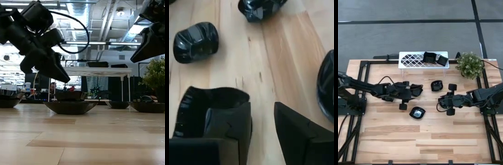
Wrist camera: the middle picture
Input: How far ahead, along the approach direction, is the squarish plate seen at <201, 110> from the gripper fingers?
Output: 6.1 cm
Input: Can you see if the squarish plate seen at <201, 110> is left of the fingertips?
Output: yes
